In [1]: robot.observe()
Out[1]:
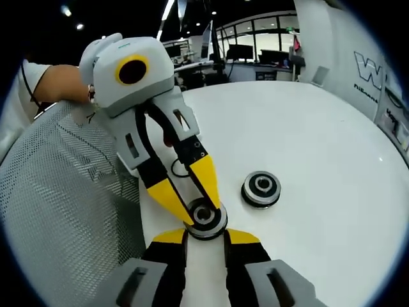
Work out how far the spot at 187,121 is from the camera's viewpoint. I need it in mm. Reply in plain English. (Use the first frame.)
It's roughly 125 mm from the lens.
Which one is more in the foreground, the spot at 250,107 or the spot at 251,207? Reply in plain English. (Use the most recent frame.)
the spot at 251,207
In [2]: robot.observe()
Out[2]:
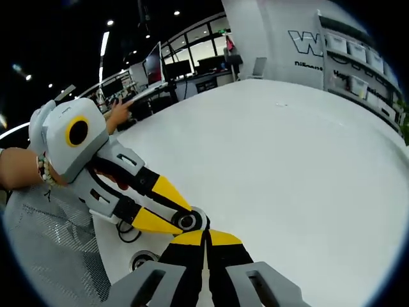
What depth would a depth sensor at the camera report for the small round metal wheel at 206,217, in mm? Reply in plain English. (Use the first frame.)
The small round metal wheel at 206,217 sits about 124 mm away.
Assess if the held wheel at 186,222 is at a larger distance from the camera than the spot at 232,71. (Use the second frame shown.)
No.
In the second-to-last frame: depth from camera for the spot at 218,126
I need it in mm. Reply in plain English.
Roughly 263 mm.
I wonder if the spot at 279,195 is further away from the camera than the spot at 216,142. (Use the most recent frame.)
No.
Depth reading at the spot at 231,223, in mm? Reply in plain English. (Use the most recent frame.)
Around 139 mm.
